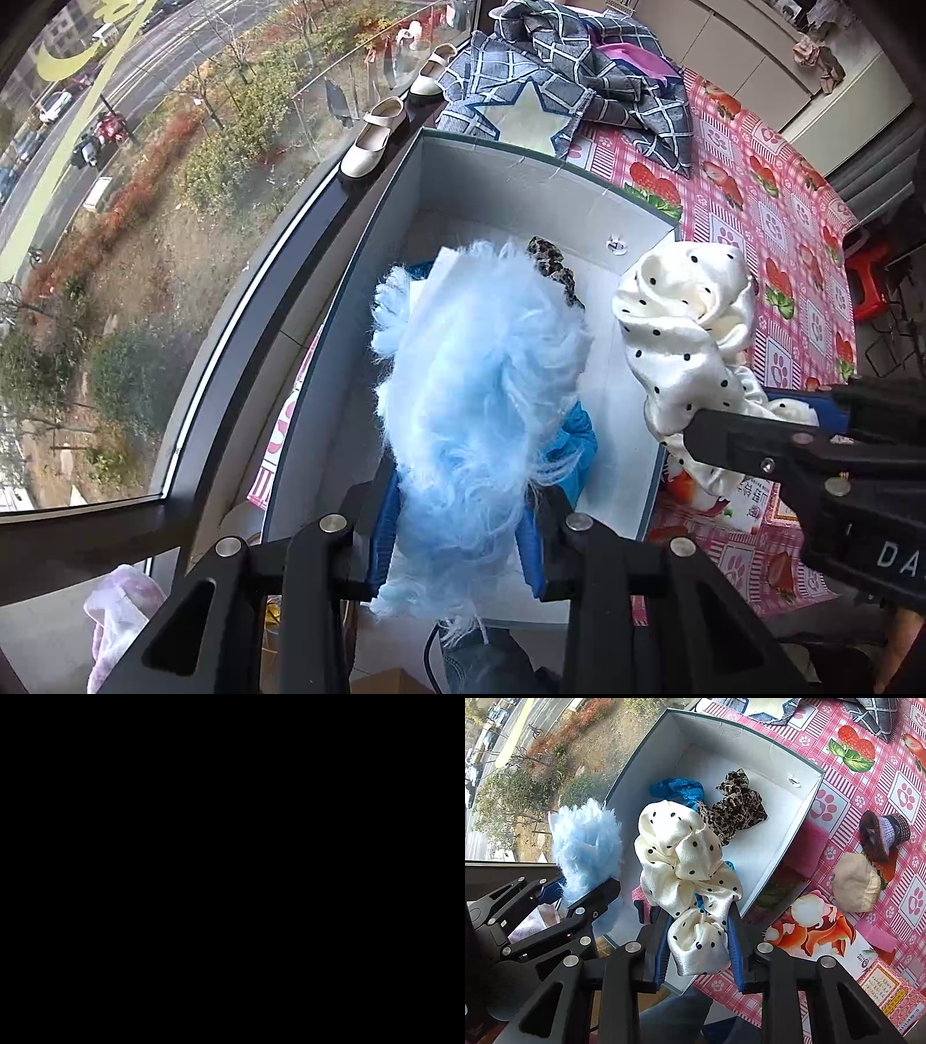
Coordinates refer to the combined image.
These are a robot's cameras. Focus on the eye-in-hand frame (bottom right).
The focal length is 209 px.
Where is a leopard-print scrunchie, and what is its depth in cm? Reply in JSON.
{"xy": [739, 809], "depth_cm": 24.5}
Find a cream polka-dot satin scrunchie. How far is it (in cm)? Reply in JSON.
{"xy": [685, 853], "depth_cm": 9.2}
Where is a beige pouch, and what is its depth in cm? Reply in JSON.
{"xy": [856, 881], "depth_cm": 20.7}
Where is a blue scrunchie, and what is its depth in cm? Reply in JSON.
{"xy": [679, 789], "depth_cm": 26.7}
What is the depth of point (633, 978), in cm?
6.5
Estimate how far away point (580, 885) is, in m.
0.13
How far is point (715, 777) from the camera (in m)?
0.29
